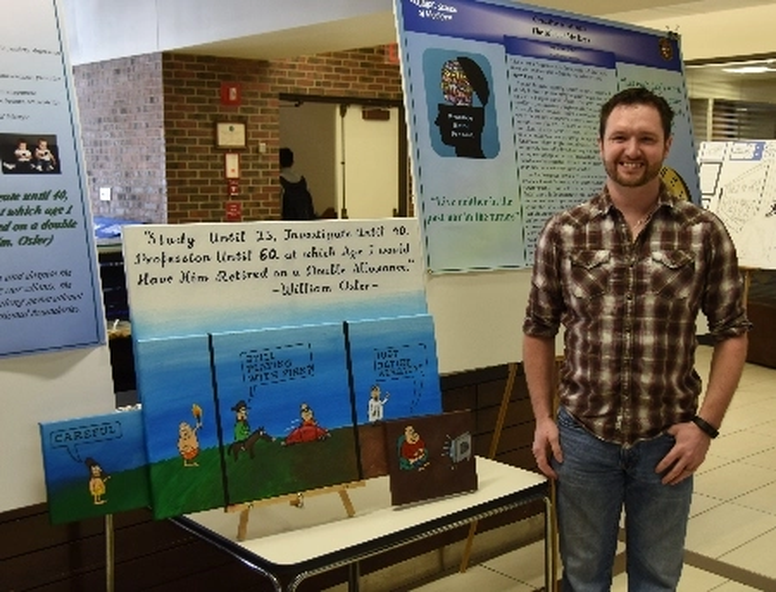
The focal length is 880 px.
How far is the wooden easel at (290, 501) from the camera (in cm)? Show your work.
Endpoints: (224, 512), (365, 481)
True span ≈ 29.7 cm
Span in the image = √((365 - 224)² + (512 - 481)²) = 144 px
Depth = focal length × true span / span in the image = 880 × 29.7 / 144 = 181.5 cm
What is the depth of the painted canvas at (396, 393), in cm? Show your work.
Endpoints: (366, 319), (381, 475)
True span ≈ 34.7 cm
Span in the image = √((381 - 366)² + (475 - 319)²) = 157 px
Depth = focal length × true span / span in the image = 880 × 34.7 / 157 = 194.5 cm
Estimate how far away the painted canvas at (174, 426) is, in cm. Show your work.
Endpoints: (168, 336), (187, 514)
True span ≈ 34.1 cm
Span in the image = √((187 - 168)² + (514 - 336)²) = 179 px
Depth = focal length × true span / span in the image = 880 × 34.1 / 179 = 167.6 cm
